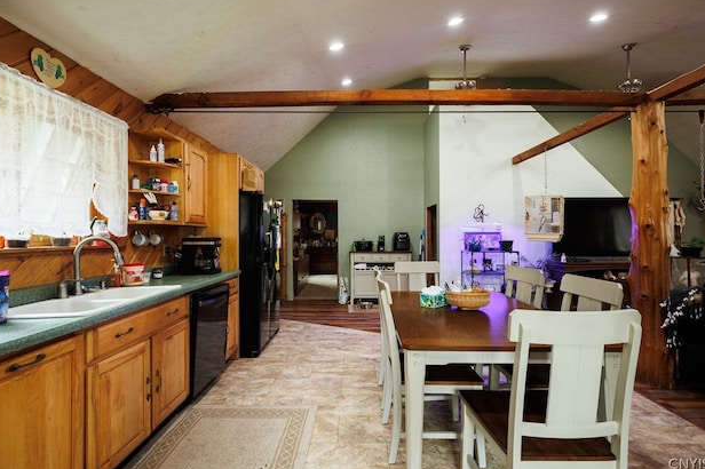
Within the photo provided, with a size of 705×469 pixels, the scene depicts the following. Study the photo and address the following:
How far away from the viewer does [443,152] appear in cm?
586

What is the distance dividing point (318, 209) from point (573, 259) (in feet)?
26.8

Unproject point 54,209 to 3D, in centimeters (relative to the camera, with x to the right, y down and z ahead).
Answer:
(-173, -14, 214)

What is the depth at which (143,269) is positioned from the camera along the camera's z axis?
3011 millimetres

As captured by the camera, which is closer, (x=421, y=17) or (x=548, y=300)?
(x=421, y=17)

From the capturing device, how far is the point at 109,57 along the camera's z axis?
254 cm

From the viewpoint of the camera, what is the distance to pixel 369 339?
455cm

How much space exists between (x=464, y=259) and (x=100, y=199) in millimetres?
4736

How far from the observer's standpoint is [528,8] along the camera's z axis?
3542 mm

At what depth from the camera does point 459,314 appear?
7.50ft

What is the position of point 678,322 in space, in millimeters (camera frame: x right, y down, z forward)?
(2626, 706, 3050)

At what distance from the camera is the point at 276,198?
23.9ft

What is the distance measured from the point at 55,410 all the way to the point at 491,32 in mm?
4883

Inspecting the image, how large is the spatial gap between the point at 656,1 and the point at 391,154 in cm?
442

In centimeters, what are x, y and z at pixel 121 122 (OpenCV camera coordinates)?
(-176, -85, 281)

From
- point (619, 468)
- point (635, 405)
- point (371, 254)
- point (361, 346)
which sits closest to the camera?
point (619, 468)

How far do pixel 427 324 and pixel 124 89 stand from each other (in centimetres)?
293

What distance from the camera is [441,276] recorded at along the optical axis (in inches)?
230

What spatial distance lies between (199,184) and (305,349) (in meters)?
2.08

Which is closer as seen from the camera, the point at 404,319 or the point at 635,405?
the point at 404,319

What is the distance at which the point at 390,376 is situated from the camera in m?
2.42

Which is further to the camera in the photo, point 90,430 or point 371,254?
point 371,254

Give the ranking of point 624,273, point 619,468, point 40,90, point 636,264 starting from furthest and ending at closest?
point 624,273 → point 636,264 → point 40,90 → point 619,468
